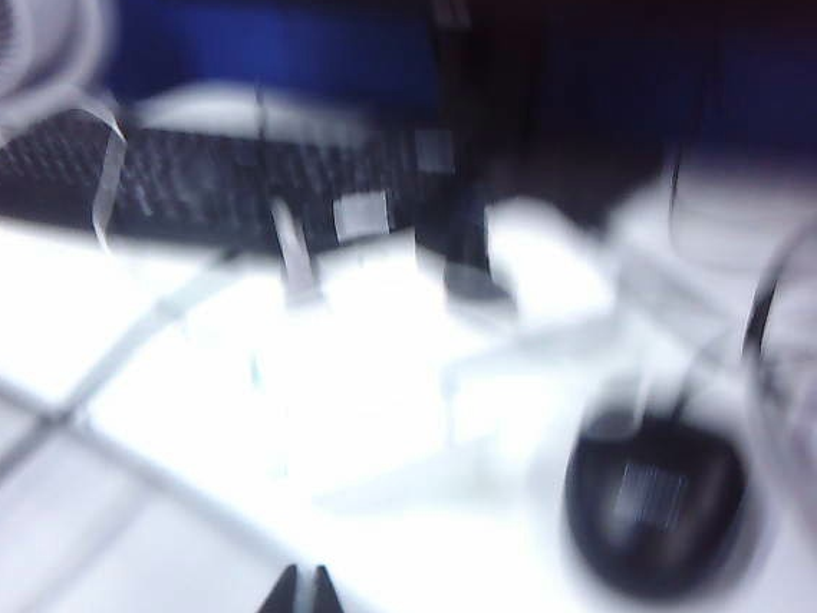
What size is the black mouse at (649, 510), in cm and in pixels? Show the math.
True size: about 6.6 cm
Edge pixels: (629, 593), (673, 419)
Size in pixels = sqrt((673 - 629)^2 + (593 - 419)^2) = 179 px
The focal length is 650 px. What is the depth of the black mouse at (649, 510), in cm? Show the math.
Depth = focal length * true size / size in pixels = 650 * 6.6 / 179 = 24.0 cm
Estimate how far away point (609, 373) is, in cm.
32.1
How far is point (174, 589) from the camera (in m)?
0.309
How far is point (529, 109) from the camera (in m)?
0.501
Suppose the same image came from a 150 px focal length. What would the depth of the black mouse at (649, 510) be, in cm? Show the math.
Depth = focal length * true size / size in pixels = 150 * 6.6 / 179 = 5.5 cm
